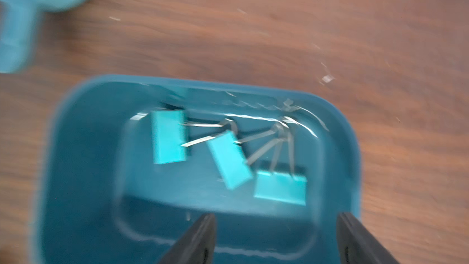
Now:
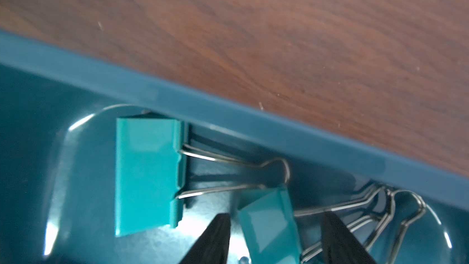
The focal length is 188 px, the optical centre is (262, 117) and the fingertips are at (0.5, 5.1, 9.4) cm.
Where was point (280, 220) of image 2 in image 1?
[231, 145]
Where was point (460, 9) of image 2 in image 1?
[299, 36]
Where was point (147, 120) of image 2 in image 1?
[165, 113]
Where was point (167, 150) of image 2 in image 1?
[176, 125]
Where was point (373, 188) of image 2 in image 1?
[277, 124]
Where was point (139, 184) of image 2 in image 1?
[166, 139]
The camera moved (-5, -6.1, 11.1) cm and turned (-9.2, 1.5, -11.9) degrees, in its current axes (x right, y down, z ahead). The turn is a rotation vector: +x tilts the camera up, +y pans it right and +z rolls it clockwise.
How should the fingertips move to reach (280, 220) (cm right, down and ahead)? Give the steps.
Same point in image 1: (231, 145)
Lens distortion: small
With the camera's turn undone = (231, 145) rotated by (9.2, -1.5, 11.9) degrees = (224, 107)
Disparity in y = 107 − 220 = -113 px
Pixels from centre = 107 − 117 = -10 px
Depth = (focal length × move down − pixels from centre × move ahead) ÷ disparity = (188 × (-6.1) − (-10) × 11.1) ÷ (-113) = (-1146.8 − (-111)) ÷ (-113) = -1035.8 ÷ (-113) = 9.2 cm
Right of the camera ≈ 0.9 cm
Down from the camera ≈ 4.7 cm
From the fingertips = (right, down, depth) − fingertips = (0.9, 4.7, 9.2) − (0.5, 5.1, 9.4) = (0.4, -0.4, -0.2) cm
Between the fingers? yes
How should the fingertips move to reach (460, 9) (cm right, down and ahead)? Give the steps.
Same point in image 1: (299, 36)
Lens distortion: small
With the camera's turn undone = (299, 36) rotated by (9.2, -1.5, 11.9) degrees = (317, 8)
Disparity in x = 317 − 460 = -143 px
Pixels from centre = 317 − 262 = 55 px
Depth = (focal length × move right − pixels from centre × move ahead) ÷ disparity = (188 × (-5) − 55 × 11.1) ÷ (-143) = (-940 − 610.5) ÷ (-143) = -1550.5 ÷ (-143) = 10.8 cm
Right of the camera ≈ 11.4 cm
Down from the camera ≈ -5.8 cm
From the fingertips = (right, down, depth) − fingertips = (11.4, -5.8, 10.8) − (0.5, 5.1, 9.4) = (10.9, -10.9, 1.4) cm
Between the fingers? no
